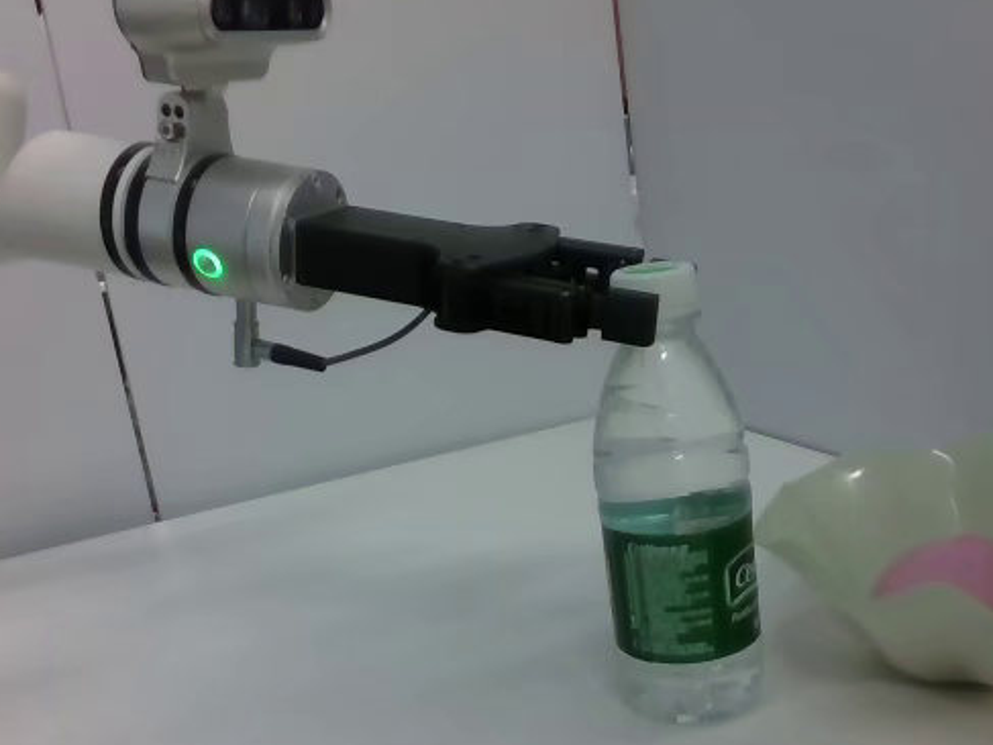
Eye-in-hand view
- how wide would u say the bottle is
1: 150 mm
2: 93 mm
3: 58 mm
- 3
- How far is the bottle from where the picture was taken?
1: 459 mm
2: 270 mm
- 1
